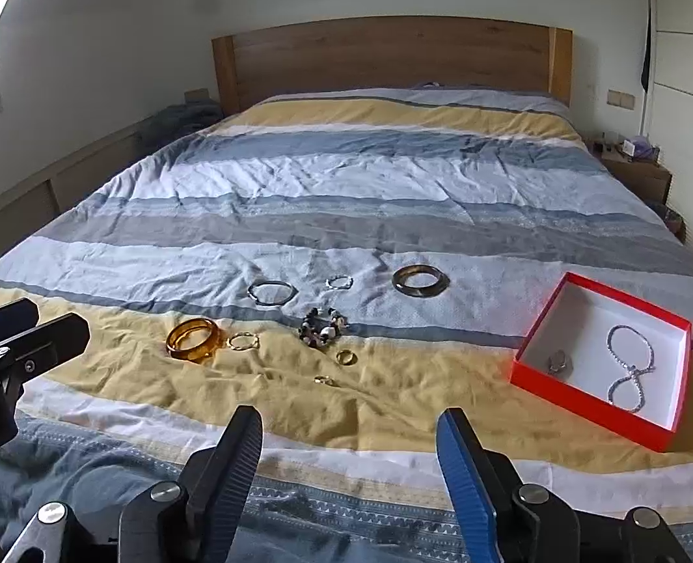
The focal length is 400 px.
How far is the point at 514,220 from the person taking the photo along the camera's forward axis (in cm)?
74.2

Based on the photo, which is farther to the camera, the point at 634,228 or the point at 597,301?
the point at 634,228

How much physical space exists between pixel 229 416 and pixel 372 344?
0.627ft

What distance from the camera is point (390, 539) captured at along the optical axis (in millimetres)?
274

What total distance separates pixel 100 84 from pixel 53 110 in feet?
1.129

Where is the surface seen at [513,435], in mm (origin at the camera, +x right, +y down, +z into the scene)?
(164, 149, 349)

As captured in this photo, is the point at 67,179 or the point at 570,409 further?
the point at 67,179

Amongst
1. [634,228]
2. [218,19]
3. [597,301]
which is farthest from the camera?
[218,19]

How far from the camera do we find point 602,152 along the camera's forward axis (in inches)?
62.04

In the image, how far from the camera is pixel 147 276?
652 millimetres

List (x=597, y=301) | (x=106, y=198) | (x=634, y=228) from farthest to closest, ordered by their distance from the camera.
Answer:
(x=106, y=198), (x=634, y=228), (x=597, y=301)

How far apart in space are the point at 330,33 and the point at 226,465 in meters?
2.113

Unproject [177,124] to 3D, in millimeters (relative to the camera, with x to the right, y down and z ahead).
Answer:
(-908, -861, 1921)

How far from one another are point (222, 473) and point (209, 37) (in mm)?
2401

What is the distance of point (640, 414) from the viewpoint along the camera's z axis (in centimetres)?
34.3

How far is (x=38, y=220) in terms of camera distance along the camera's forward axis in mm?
1408

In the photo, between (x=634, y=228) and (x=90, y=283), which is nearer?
(x=90, y=283)

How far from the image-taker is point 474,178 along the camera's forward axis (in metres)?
0.959

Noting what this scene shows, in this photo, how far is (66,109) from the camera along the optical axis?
1.443 metres

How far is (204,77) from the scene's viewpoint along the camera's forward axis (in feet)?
6.584

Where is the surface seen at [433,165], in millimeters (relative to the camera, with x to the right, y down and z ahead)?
(237, -322, 1060)

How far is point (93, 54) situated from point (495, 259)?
2.083m

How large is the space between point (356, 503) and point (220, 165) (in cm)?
112.9
